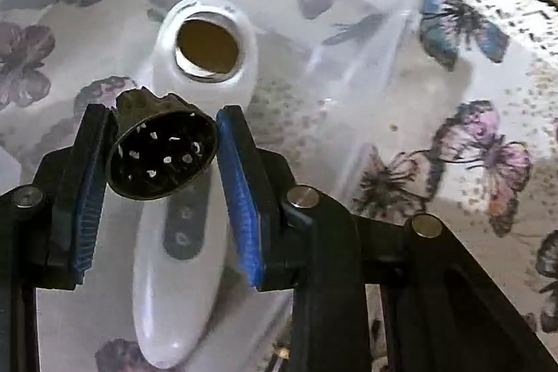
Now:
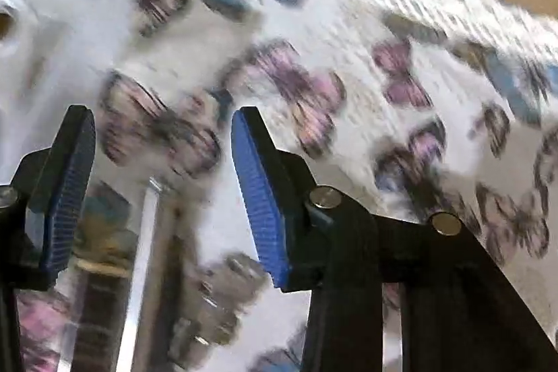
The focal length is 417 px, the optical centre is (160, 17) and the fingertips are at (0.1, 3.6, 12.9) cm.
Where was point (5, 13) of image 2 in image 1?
[225, 29]
